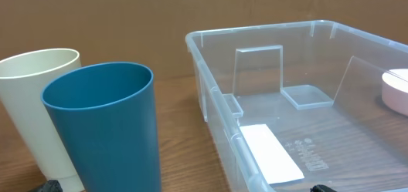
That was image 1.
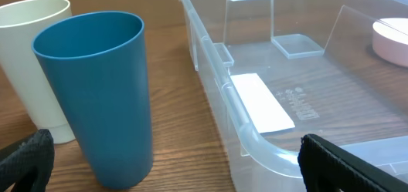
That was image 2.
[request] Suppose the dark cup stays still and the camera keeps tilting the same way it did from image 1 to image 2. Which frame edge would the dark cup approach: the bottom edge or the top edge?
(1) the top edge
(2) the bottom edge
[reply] 1
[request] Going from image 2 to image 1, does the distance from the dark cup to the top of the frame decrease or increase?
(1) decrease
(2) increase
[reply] 2
